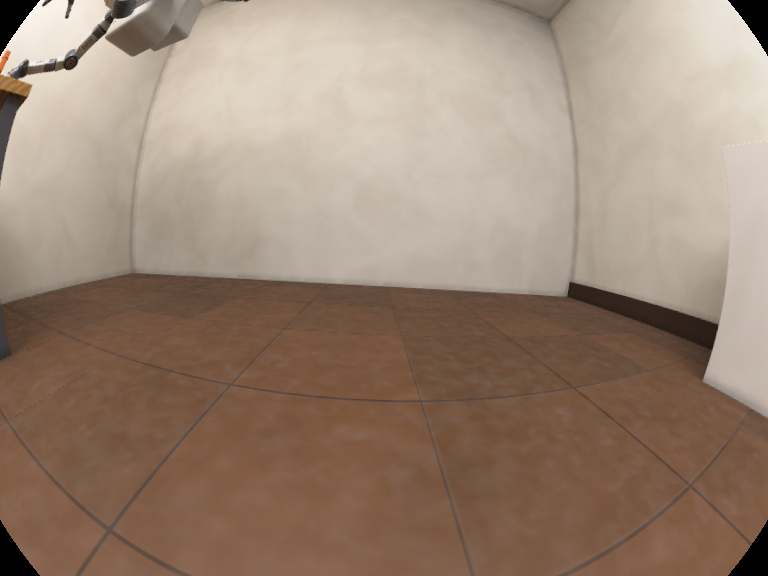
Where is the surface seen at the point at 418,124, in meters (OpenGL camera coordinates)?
(0.225, 1.068, -1.535)

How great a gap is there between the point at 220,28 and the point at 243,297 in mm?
2459

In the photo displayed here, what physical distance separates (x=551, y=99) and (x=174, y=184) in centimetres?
302.2

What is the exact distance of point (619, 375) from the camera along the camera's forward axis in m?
0.499

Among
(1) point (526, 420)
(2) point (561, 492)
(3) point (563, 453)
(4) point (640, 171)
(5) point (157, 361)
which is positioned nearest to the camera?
(2) point (561, 492)

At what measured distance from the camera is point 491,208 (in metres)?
1.647

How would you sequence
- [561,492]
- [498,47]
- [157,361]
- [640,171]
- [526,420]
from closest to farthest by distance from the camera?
[561,492], [526,420], [157,361], [640,171], [498,47]

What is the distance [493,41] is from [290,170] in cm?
193.6

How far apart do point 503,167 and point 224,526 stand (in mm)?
2040

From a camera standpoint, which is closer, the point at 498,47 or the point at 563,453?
the point at 563,453

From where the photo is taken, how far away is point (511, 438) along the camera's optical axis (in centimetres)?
34.0

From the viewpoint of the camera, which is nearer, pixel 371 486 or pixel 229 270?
pixel 371 486

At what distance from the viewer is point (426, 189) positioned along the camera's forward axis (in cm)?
161.3

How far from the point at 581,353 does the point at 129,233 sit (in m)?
2.932

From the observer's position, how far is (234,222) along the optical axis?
1.591 m

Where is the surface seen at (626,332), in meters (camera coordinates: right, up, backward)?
(1.096, -0.201, -0.863)

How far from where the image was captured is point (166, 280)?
1401 millimetres

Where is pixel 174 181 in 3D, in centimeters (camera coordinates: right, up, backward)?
(-158.6, 80.6, -150.4)

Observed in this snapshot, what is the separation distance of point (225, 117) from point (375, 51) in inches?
46.50

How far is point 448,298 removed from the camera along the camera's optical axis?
1442 mm

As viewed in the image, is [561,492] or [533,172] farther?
[533,172]

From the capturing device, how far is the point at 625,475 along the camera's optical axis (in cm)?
20.3

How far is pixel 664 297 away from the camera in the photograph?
884mm
